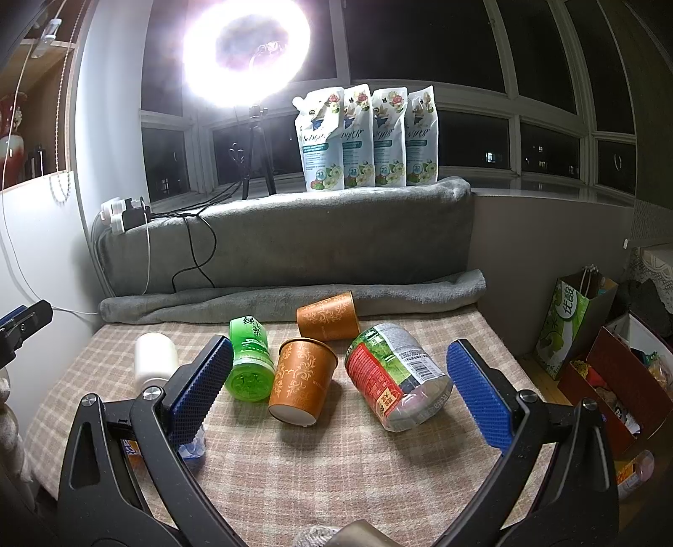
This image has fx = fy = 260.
Operator: Tell me how far into the scene the point at [121, 232] sits, measured from the camera. (in centimeters)
Robot: 41.8 cm.
Operator: Can you measure the point at [121, 232] to the point at [278, 47]? (in centimeters)
Robot: 52.7 cm.
Operator: I want to know how far the point at [247, 479] is from the camera. (in centimeters)
Robot: 17.8 cm.
Operator: How far off is the point at [155, 269] from the point at [456, 452]? (in centimeters)
Robot: 59.9 cm.
Operator: How far from the camera would you say the point at [495, 417] is? (in centimeters)
Robot: 6.4 cm.
Operator: Work out how far the point at [155, 269] is from the camera's viewpoint. (in centimeters)
Robot: 45.4 cm.
Operator: How far is the point at [456, 452] from where the picture was taken? (in centimeters)
Robot: 18.6 cm.
Operator: In this picture, how far from the camera is the point at [278, 47]? (in centimeters)
Robot: 39.7 cm.
